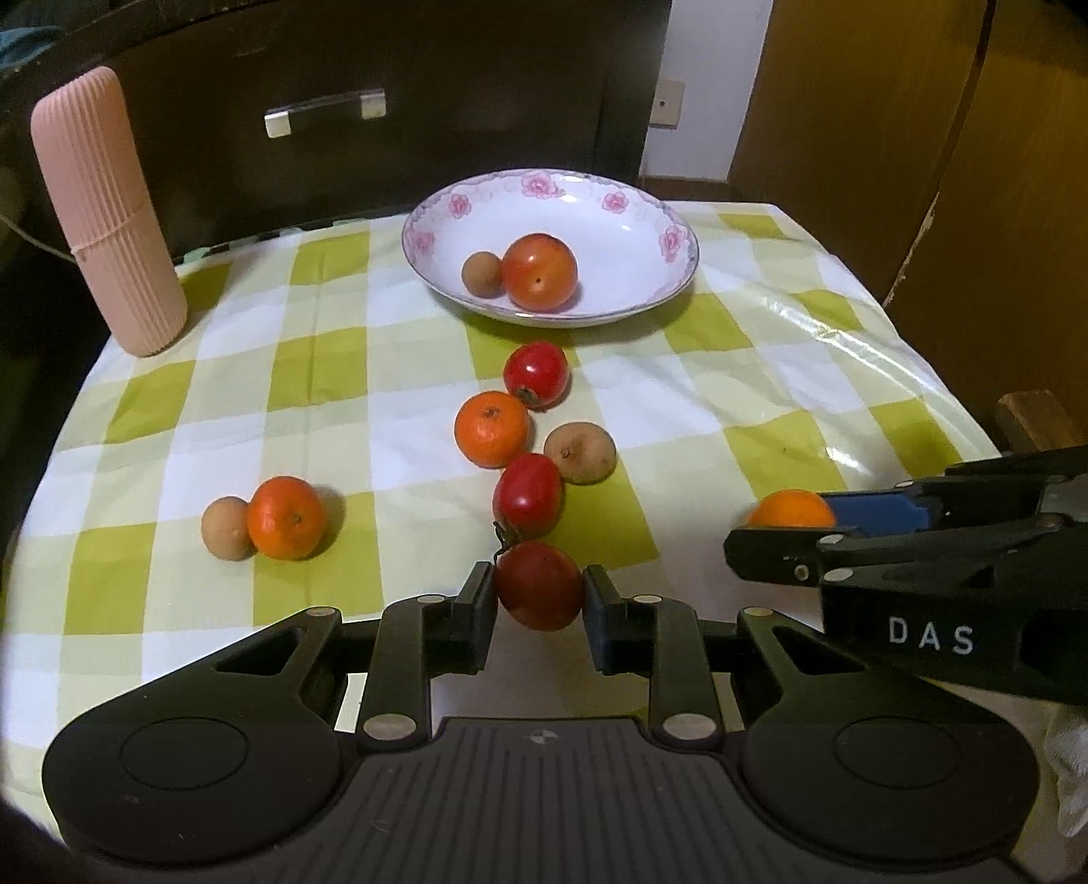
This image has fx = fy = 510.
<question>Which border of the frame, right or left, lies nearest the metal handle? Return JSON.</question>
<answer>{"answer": "left"}</answer>
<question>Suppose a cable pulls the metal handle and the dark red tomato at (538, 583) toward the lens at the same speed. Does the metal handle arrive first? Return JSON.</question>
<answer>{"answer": "no"}</answer>
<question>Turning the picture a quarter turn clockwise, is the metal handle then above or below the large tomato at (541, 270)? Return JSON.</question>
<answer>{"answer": "above"}</answer>
